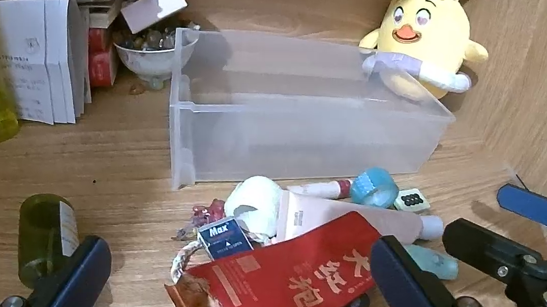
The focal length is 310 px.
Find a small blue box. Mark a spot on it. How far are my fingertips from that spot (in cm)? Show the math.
Where the fingertips would meet: pixel (239, 231), depth ≈ 13.1 cm
Small blue box: pixel (224, 239), depth ≈ 19.5 cm
Forward = object depth - fingertip depth = 19.5 - 13.1 = 6.4 cm
Right of the fingertips ≈ -1.0 cm
Down from the fingertips ≈ 2.3 cm
Distance = √(forward² + right² + down²) = √(6.4² + (-1.0)² + 2.3²) = 6.9 cm
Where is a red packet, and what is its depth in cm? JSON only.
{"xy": [281, 289], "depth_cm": 15.0}
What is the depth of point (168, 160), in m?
0.270
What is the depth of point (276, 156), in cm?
24.2
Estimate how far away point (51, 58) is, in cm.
24.3
